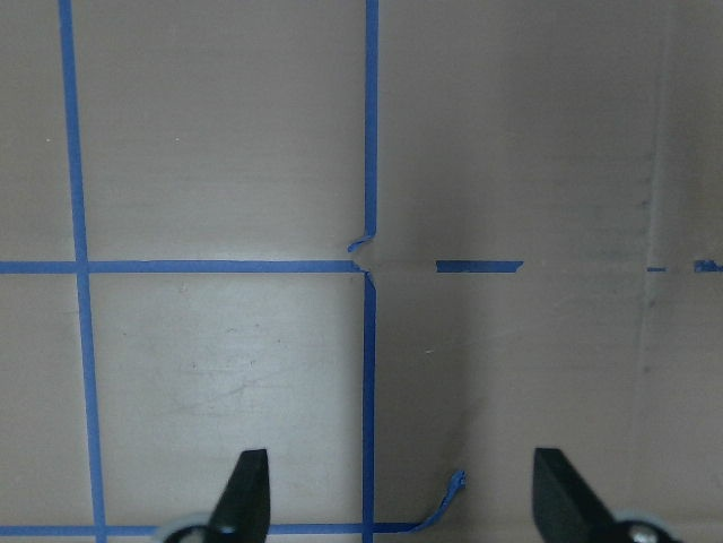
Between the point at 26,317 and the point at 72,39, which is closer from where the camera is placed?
the point at 72,39

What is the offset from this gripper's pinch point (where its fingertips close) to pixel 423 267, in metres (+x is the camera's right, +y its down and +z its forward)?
(0.037, -0.061, 0.286)

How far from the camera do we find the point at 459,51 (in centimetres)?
42.2

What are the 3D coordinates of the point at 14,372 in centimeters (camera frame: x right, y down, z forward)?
(-30.3, 8.8, 44.8)

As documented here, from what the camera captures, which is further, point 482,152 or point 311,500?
point 311,500

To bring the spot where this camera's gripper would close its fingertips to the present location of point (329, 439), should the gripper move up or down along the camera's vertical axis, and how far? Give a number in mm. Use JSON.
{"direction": "down", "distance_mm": 91}

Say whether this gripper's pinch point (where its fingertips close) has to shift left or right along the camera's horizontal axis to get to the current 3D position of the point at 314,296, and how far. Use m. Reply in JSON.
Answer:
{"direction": "left", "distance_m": 0.056}

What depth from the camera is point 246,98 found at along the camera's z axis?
0.422m

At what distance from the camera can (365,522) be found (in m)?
0.476

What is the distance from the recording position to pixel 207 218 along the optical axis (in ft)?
1.426

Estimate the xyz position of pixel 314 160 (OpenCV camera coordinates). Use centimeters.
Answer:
(-4.3, -9.1, 43.1)

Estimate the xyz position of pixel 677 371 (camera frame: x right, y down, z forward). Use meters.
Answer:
(0.278, 0.090, 0.466)

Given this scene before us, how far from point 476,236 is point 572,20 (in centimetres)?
18.9

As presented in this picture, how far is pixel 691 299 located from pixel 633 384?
0.296 ft

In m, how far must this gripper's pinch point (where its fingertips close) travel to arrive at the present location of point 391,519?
0.359

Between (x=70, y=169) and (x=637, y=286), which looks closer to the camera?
(x=70, y=169)

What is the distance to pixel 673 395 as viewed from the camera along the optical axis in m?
0.469

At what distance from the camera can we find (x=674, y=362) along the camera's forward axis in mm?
465

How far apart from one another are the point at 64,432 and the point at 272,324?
0.208 m

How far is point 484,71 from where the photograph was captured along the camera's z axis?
0.425m

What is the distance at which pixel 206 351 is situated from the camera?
451 millimetres

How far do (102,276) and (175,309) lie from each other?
0.066m

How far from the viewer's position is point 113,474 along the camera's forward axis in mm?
464

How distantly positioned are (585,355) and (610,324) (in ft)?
0.115

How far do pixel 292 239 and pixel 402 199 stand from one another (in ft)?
0.324
